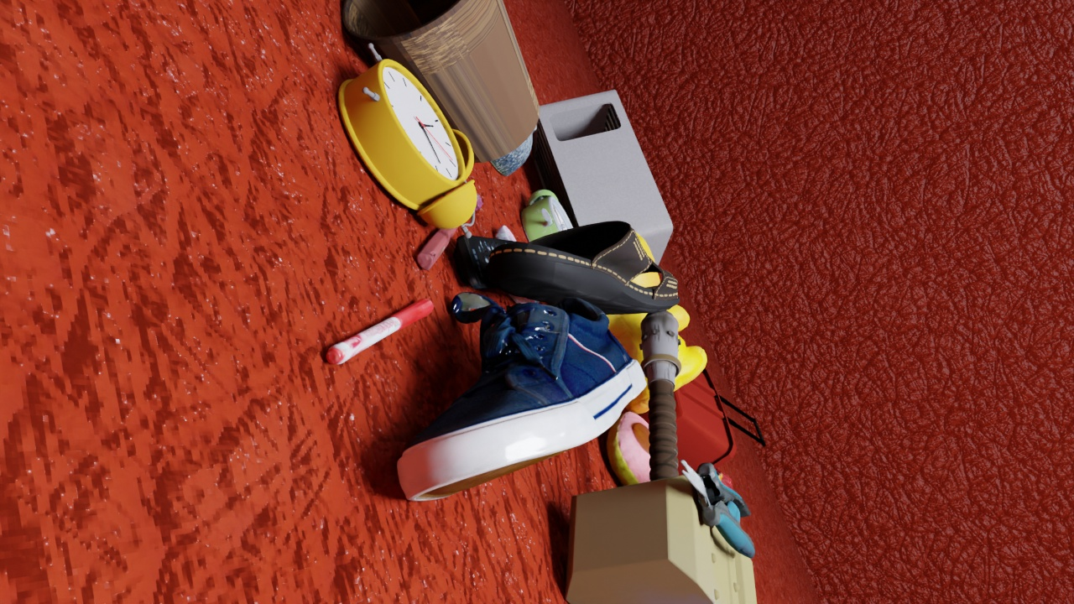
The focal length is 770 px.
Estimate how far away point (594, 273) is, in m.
0.671
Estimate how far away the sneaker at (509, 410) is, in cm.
51.3
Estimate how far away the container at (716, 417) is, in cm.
98.0
